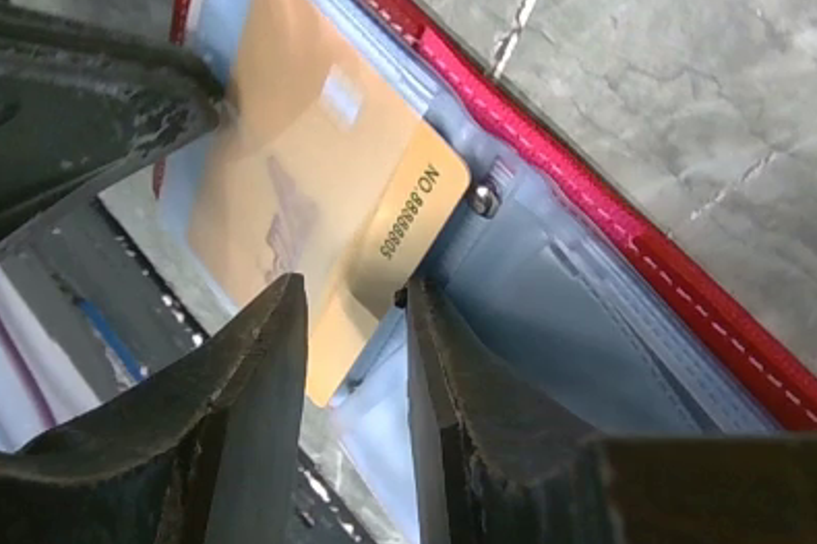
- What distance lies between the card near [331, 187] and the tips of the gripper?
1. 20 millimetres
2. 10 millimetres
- 1. 20 millimetres
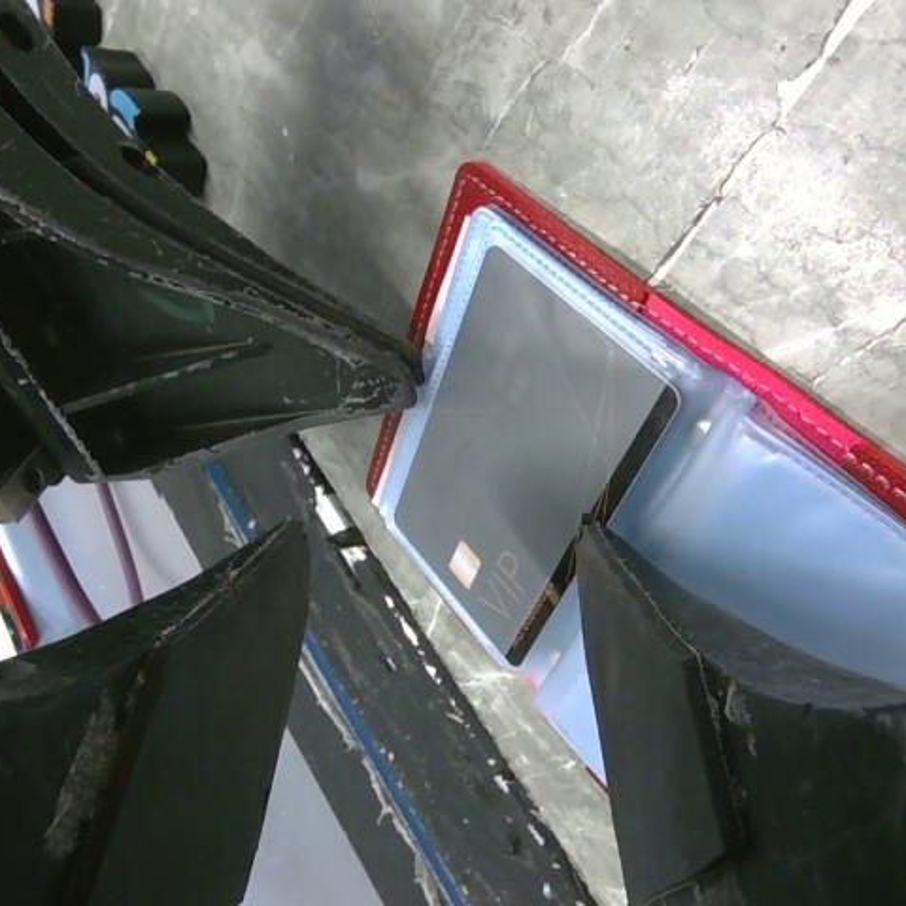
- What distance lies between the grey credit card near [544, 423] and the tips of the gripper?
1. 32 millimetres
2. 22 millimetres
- 1. 32 millimetres
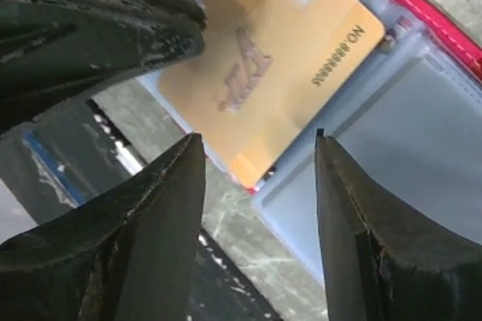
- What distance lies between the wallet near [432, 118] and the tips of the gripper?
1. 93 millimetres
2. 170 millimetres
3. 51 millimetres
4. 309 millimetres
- 3. 51 millimetres
